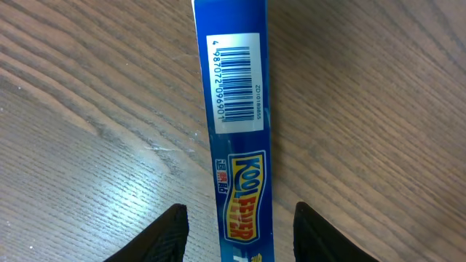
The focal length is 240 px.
**To aim at the blue box at <230, 19>, where should the TCP go, across and up or down (cm)? No need to be exact.**
0 cm to the left and 7 cm up.

